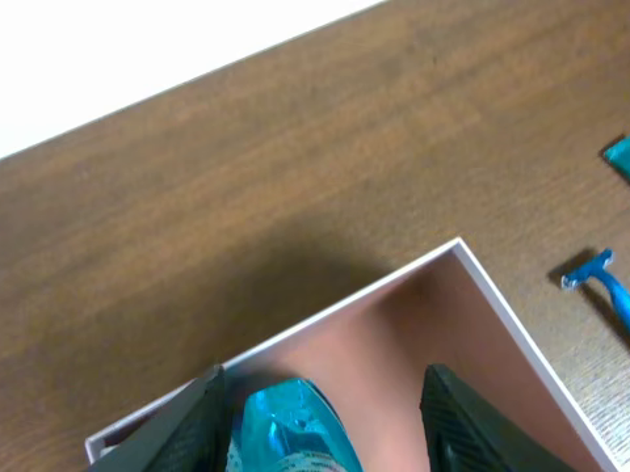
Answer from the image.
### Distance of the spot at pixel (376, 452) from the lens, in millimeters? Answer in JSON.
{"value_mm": 260}

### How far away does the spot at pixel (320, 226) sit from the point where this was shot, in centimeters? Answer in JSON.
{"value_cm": 31.2}

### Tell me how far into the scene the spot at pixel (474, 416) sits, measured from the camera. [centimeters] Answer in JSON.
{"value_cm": 6.7}

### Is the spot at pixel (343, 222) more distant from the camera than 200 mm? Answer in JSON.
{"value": true}

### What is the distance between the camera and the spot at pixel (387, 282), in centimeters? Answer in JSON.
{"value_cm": 20.9}

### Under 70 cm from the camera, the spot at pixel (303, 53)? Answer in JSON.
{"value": true}

